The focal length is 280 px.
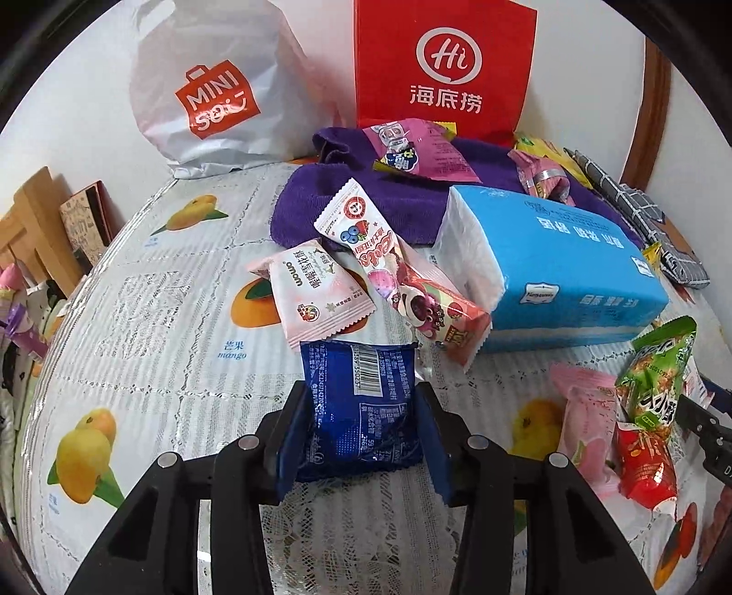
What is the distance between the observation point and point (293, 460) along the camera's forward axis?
7.7 centimetres

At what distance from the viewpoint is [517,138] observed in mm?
314

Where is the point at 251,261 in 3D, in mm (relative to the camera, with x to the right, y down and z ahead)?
(-76, -40, 183)

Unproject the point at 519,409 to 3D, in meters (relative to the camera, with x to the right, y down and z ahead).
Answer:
(0.079, 0.046, 0.119)

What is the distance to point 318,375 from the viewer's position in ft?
0.358

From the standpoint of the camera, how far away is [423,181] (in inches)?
9.66

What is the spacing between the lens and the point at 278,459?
68mm

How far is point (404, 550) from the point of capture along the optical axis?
0.256ft

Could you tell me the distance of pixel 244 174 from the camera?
286mm

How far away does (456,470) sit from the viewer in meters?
0.066

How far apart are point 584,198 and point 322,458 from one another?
389 mm

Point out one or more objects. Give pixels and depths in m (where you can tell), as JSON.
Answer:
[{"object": "long pink strawberry-bear packet", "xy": [403, 284], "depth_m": 0.129}, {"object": "pale pink packet", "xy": [320, 293], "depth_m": 0.148}, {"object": "dark blue snack packet", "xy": [362, 408], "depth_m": 0.102}, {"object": "red paper bag", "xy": [444, 69]}, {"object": "white plastic bag", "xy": [206, 92]}, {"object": "purple towel", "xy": [404, 208], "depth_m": 0.165}]

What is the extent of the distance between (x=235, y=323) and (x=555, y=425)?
7.20 inches

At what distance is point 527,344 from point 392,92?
325 mm

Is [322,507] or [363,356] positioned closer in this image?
[322,507]

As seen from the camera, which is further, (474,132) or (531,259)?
(474,132)

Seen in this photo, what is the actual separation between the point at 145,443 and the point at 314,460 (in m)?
0.092

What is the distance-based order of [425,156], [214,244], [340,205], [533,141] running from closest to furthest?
[340,205]
[214,244]
[425,156]
[533,141]
